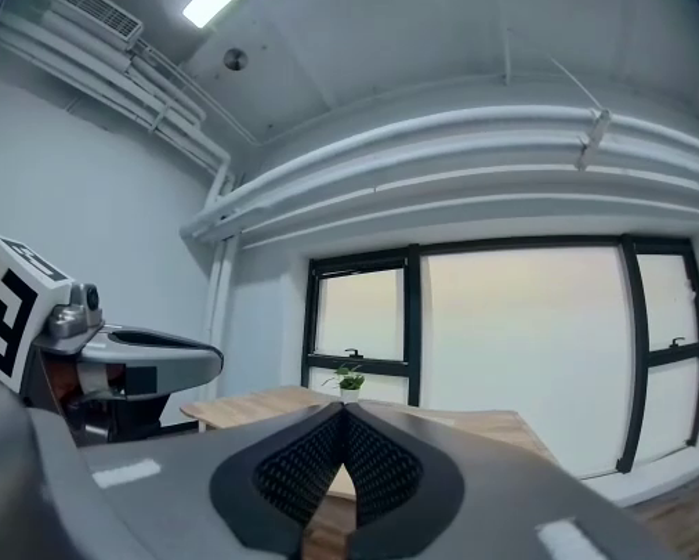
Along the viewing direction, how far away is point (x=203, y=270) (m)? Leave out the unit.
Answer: 1.946
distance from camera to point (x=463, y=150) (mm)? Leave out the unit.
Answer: 897
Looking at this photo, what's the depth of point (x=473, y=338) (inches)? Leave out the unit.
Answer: 48.1
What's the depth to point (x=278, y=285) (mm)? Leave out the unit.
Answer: 1666
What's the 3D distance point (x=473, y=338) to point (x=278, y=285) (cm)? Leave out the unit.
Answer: 150.8
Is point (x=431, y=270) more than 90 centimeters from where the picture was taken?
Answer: yes
